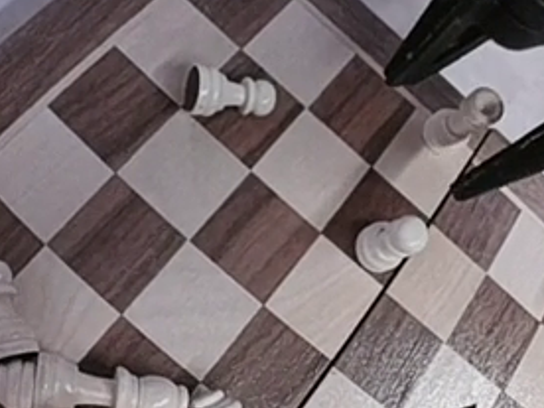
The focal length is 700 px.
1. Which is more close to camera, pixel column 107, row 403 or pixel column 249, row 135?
Pixel column 107, row 403.
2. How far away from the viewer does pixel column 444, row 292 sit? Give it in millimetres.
233 mm.
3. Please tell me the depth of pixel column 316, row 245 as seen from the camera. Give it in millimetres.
222 mm.
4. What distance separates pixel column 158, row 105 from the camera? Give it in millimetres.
217 mm.
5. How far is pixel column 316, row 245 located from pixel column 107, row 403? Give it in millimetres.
82 mm.
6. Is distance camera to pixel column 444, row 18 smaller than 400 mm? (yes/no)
Yes.
